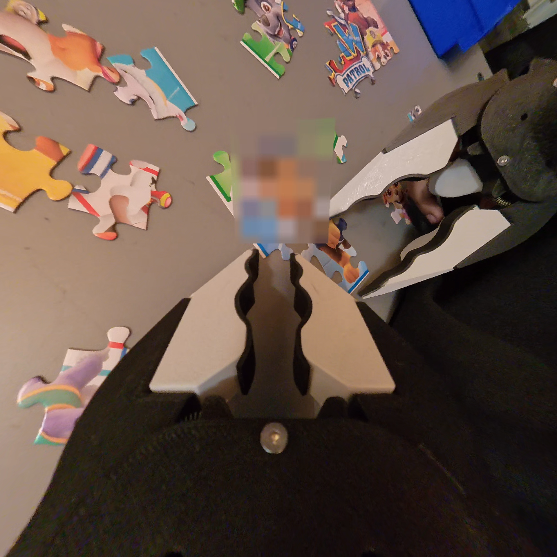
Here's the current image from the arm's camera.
> distance camera the grey counter located at (126, 280)
~4.8 inches.
> Which one is deeper in the image, pixel (383, 145) or the blue bin located at (458, 21)?
The blue bin located at (458, 21).
> Where along the depth axis is pixel (334, 87), counting from the camera?
~8.9 inches.
> Compared with pixel (90, 130), is pixel (457, 432) closer to the camera? (yes/no)
Yes.
> Need depth of pixel (495, 104) from the camera.
~5.2 inches.
> Compute the norm of the vector from pixel (495, 104) to the blue bin located at (458, 21).
~13.1 inches.
> What depth does the camera see pixel (158, 294) at?
~5.0 inches.
